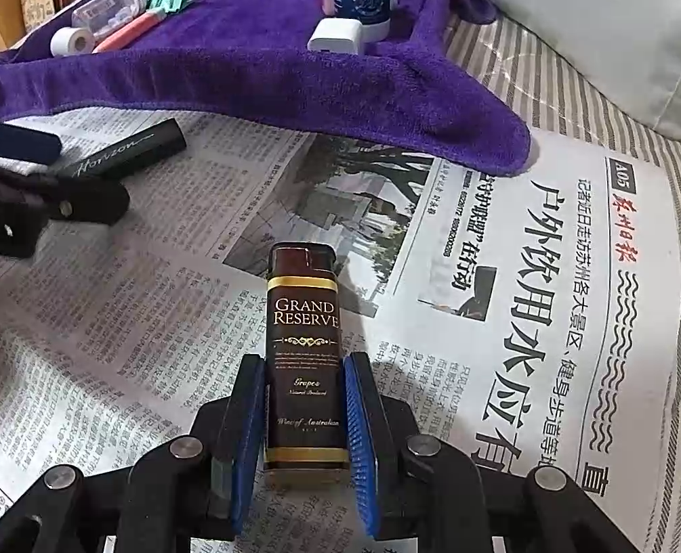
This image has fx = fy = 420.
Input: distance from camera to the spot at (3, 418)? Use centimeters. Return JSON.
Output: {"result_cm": 10.8}
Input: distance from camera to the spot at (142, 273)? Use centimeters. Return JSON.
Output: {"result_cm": 14.9}
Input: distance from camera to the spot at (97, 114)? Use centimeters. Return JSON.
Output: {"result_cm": 21.5}
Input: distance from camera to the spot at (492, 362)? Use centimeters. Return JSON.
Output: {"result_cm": 12.5}
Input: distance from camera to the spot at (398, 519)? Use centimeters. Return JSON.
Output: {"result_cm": 6.7}
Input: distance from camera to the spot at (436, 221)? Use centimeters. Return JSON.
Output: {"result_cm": 15.7}
